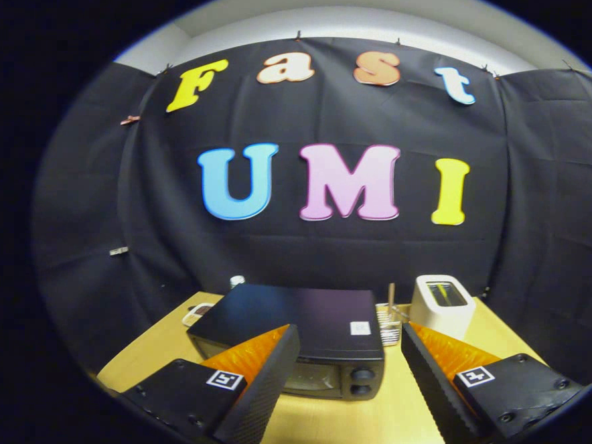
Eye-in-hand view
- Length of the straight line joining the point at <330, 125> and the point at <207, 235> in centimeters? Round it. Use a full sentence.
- The distance of the point at <330, 125> from the point at <207, 235> is about 72 cm.
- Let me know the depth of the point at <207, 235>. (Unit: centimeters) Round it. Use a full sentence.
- Looking through the camera, the point at <207, 235> is about 91 cm away.
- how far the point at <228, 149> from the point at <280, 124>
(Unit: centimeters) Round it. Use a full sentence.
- From the point at <228, 149> to the point at <280, 124> it is 25 cm.
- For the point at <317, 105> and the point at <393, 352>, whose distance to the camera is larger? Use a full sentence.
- In terms of distance to the camera, between the point at <317, 105> and the point at <393, 352> the larger belongs to the point at <317, 105>.
